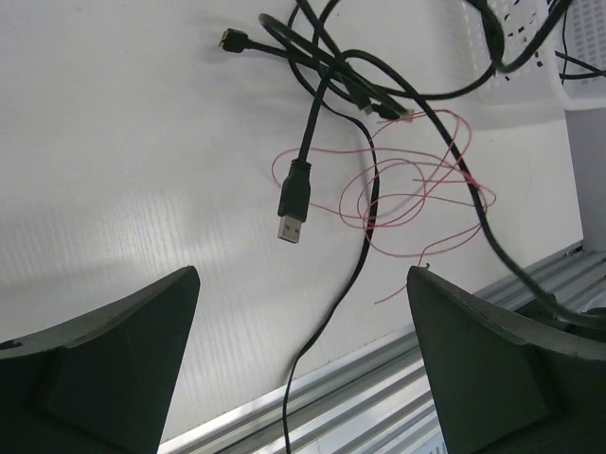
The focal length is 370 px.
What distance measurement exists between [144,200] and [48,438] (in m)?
0.216

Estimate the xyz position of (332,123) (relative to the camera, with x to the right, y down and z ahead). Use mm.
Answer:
(38, -108, 348)

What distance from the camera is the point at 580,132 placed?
632 mm

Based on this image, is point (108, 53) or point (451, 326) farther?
point (108, 53)

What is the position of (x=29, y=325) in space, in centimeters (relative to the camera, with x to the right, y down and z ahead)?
(-16.3, 5.5, 23.4)

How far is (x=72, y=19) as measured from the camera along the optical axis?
25.1 centimetres

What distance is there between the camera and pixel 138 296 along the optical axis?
0.111 m

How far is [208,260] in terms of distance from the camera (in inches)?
11.34

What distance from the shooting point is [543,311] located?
20.27 inches

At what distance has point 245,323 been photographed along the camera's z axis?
0.301 m

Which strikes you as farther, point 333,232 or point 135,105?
point 333,232

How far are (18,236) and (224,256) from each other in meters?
0.133

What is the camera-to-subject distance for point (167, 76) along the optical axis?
0.278 meters

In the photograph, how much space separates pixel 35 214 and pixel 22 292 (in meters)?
0.050

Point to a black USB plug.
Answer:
[294, 211]

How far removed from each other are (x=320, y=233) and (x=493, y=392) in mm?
261

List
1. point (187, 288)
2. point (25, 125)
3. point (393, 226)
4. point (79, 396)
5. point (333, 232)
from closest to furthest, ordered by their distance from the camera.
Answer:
point (79, 396), point (187, 288), point (25, 125), point (333, 232), point (393, 226)

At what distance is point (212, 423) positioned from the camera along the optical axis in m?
0.287
